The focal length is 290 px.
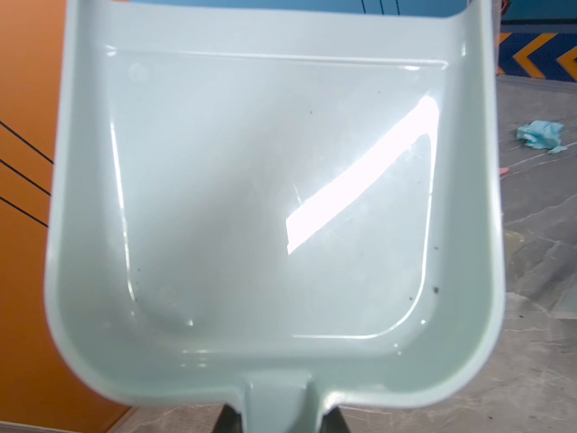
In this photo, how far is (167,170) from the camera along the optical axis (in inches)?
3.81

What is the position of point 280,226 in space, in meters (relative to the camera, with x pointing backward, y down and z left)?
(-0.098, 0.003, 0.003)

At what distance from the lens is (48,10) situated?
32.5cm

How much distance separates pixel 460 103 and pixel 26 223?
50.9 centimetres

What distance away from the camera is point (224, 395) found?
0.229 feet

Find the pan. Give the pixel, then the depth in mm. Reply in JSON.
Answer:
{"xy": [269, 200], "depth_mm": 98}

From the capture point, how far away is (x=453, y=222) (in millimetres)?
96

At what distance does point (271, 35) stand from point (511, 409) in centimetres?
46.0

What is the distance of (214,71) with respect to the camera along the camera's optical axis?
3.87 inches

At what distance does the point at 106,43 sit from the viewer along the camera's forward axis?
3.80 inches

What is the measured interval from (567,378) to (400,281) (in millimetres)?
411

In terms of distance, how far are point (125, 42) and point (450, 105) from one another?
0.109 m

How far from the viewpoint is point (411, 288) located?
0.097 m

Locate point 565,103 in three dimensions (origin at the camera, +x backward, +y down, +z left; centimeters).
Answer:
(-55.4, -19.1, -50.4)

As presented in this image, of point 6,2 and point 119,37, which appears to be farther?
point 6,2

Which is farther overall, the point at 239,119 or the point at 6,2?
the point at 6,2

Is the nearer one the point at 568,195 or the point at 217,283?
the point at 217,283

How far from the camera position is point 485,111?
3.64 inches
